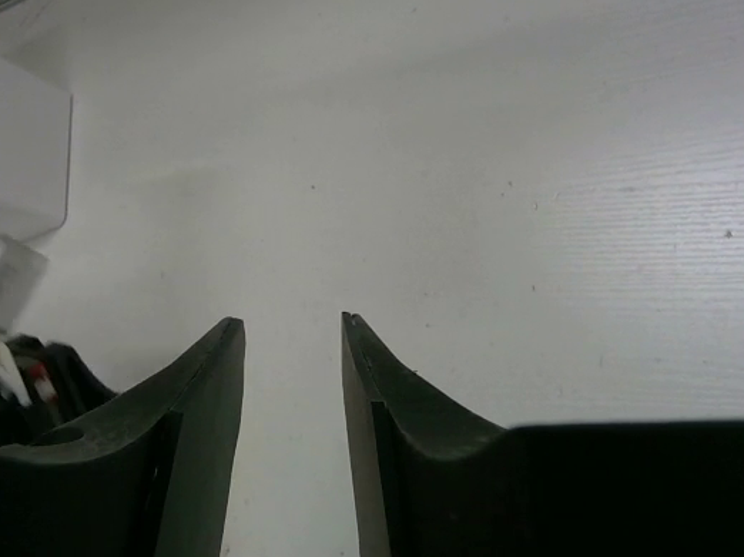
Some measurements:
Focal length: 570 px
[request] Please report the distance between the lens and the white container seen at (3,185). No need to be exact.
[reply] 46 cm
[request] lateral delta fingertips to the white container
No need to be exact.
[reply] left 25 cm
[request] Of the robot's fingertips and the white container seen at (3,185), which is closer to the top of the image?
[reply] the white container seen at (3,185)
